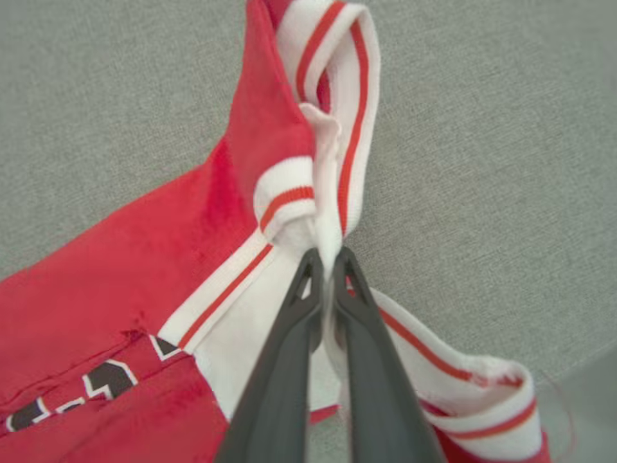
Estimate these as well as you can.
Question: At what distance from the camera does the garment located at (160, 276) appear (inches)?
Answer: approx. 6.3 inches

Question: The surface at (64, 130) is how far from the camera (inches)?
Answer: approx. 7.2 inches

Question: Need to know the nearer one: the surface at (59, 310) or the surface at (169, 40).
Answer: the surface at (59, 310)

